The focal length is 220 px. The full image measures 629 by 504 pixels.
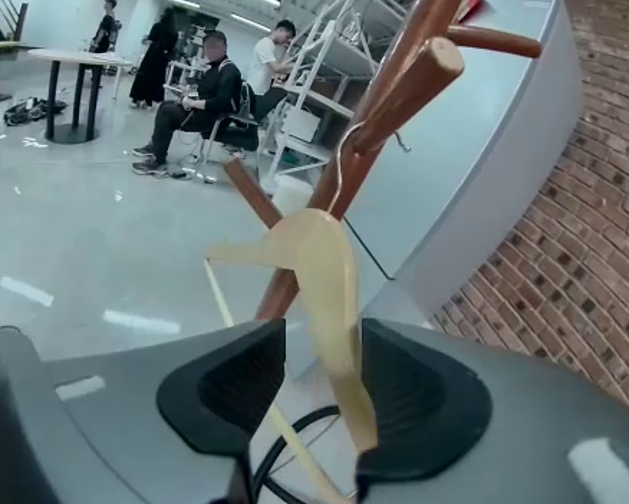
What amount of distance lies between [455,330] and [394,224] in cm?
71.5

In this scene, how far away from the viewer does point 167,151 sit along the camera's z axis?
142.1 cm

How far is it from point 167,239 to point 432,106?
4.558ft

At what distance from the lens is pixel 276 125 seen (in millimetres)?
1899

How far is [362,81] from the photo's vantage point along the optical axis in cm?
177.3

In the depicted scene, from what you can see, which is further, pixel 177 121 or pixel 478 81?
pixel 177 121

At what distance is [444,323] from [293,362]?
0.691 m

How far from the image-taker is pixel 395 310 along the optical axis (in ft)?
2.192

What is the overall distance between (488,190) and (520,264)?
50.1 centimetres

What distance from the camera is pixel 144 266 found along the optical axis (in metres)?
0.951

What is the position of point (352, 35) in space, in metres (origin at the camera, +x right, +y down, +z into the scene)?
(0.274, -1.590, 1.107)

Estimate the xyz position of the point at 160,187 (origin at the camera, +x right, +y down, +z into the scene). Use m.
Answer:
(-1.175, -0.447, 1.398)

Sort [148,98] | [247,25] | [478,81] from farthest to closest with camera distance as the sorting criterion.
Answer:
1. [247,25]
2. [148,98]
3. [478,81]

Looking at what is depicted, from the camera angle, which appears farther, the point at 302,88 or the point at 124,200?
the point at 302,88

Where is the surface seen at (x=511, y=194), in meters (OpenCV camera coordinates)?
(0.562, -0.141, 0.467)

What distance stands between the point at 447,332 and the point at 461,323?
8.5cm

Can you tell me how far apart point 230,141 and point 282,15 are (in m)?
4.353

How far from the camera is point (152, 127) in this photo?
6.583 ft

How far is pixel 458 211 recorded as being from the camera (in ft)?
1.337

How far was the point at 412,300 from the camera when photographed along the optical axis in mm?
671

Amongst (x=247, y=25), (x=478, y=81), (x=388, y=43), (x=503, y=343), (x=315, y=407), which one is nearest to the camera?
(x=478, y=81)

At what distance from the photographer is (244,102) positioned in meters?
1.525

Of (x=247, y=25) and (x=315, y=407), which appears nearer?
(x=315, y=407)
